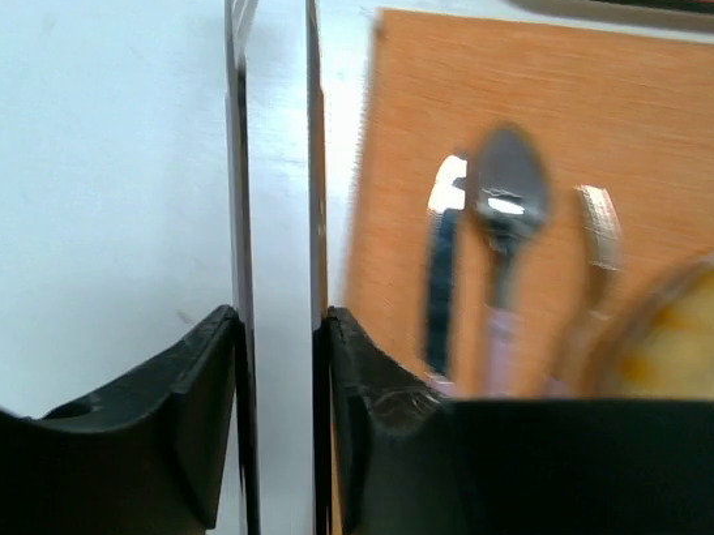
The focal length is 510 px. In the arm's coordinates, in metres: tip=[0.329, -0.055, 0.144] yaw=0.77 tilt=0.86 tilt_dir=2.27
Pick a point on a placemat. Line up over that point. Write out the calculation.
Placemat: at (621, 112)
Spot straight below the gripper: (274, 284)
Offset right in the image ~ 0.180 m
Offset up in the image ~ 0.089 m
Image right, in the arm's axes = (cos(yaw), sin(yaw)) = (cos(0.77), sin(0.77)) = (0.718, 0.696)
Image up, in the arm's axes = (-sin(yaw), cos(yaw)) = (-0.696, 0.718)
Move = offset right * image right + offset up * image up = 0.180 * (0.718, 0.696) + 0.089 * (-0.696, 0.718) = (0.067, 0.189) m
Target = tip + move = (0.329, -0.055) + (0.067, 0.189) = (0.396, 0.134) m
Distance to move = sqrt(0.067**2 + 0.189**2) = 0.201 m
Lined up before the move (within 0.02 m)? 0.201 >= 0.02, so no
